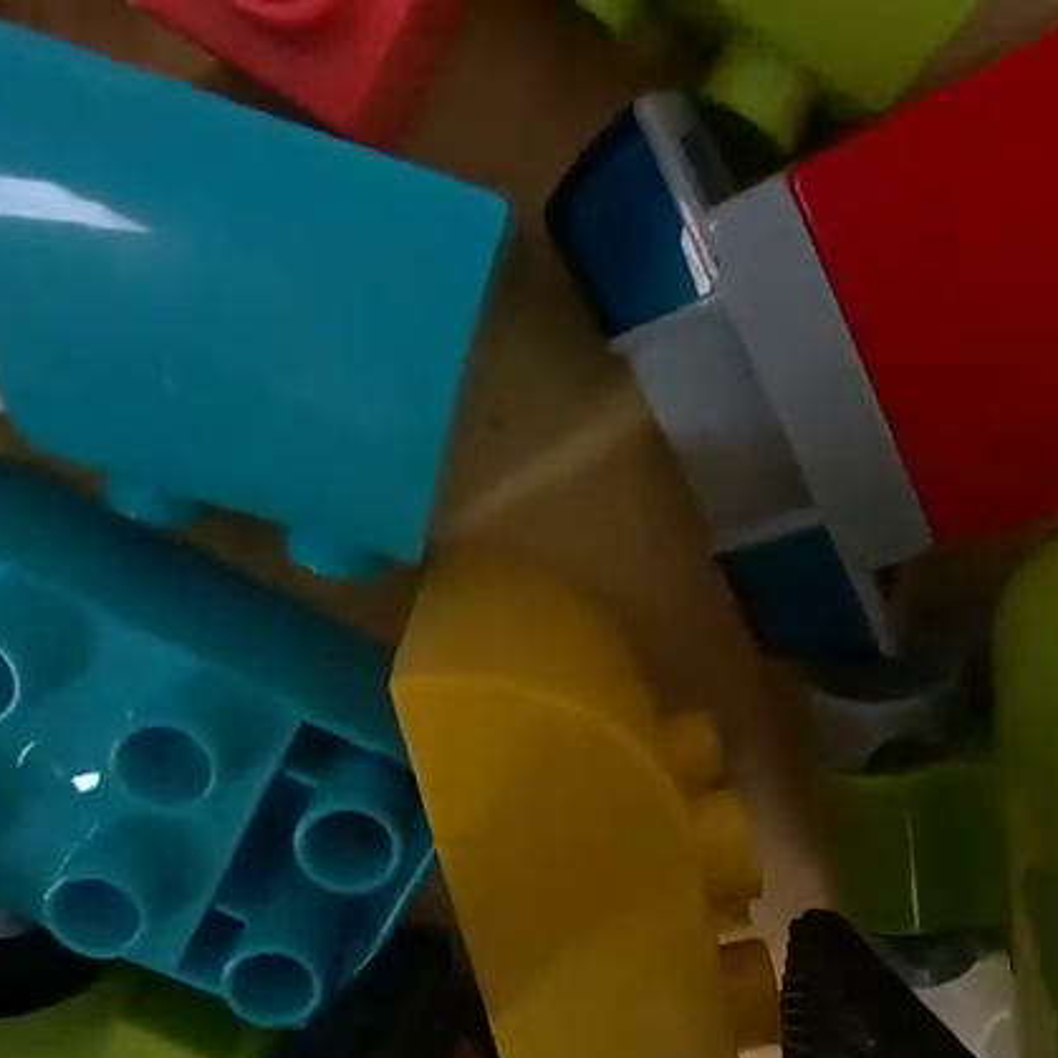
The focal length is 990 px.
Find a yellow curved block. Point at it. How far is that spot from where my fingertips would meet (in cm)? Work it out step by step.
Where the fingertips would meet: pixel (622, 973), depth ≈ 9.5 cm
Yellow curved block: pixel (561, 872), depth ≈ 7.4 cm
Forward = object depth − fingertip depth = 7.4 − 9.5 = -2.1 cm
Right of the fingertips ≈ -0.5 cm
Down from the fingertips ≈ -1.5 cm
Straight-line distance = √(forward² + right² + down²) = √((-2.1)² + (-0.5)² + (-1.5)²) = 2.6 cm
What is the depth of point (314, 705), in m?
0.08
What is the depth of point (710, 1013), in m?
0.08
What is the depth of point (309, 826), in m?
0.08
